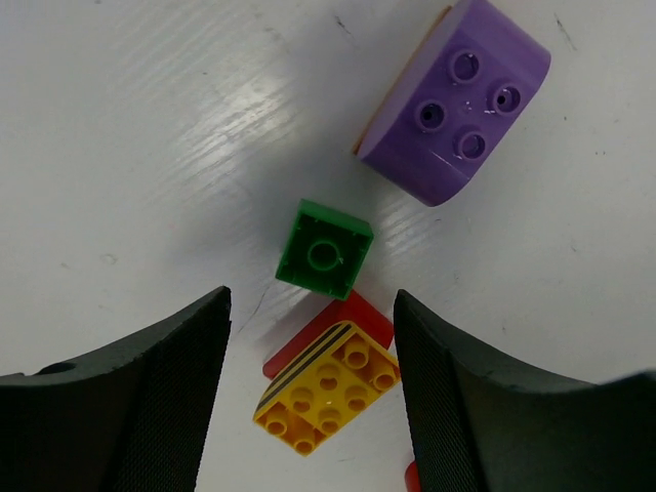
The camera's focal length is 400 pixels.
If you read the image row by row starting at the top edge, which of the yellow lego brick at (x=328, y=391) or the small green brick at (x=324, y=246) comes up first?
Options: the yellow lego brick | the small green brick
Answer: the small green brick
Suppose the robot wants the purple brick at (x=453, y=103) dead centre in its view. Should it rotate the camera left or right?
Options: left | right
Answer: right
With y growing downward, would a filter keeping objects whose y is smaller than the y of the purple brick at (x=453, y=103) keep the yellow lego brick at (x=328, y=391)?
Options: yes | no
Answer: no
If objects are stored in an array ordered by image column, with index 0 at the left, which gets the last index: the purple brick at (x=453, y=103) or the yellow lego brick at (x=328, y=391)?
Options: the yellow lego brick | the purple brick
Answer: the purple brick
